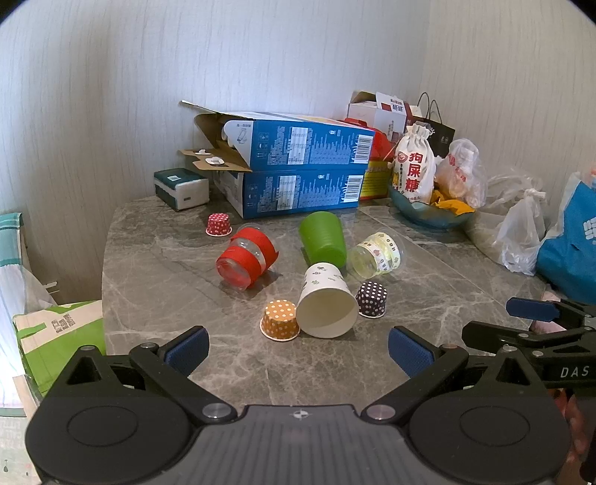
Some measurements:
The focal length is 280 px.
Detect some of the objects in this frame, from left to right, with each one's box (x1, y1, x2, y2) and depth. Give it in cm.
- blue cardboard box: [183, 105, 374, 219], 49.7 cm
- red polka dot cupcake liner: [206, 213, 232, 237], 48.0 cm
- orange polka dot cupcake liner: [260, 300, 300, 342], 29.8 cm
- white paper cup: [296, 263, 358, 338], 30.1 cm
- green plastic cup: [299, 211, 346, 268], 42.0 cm
- black polka dot cupcake liner: [355, 281, 387, 319], 34.7 cm
- blue glass bowl: [389, 185, 473, 230], 58.7 cm
- white drawstring bag: [392, 124, 436, 204], 56.9 cm

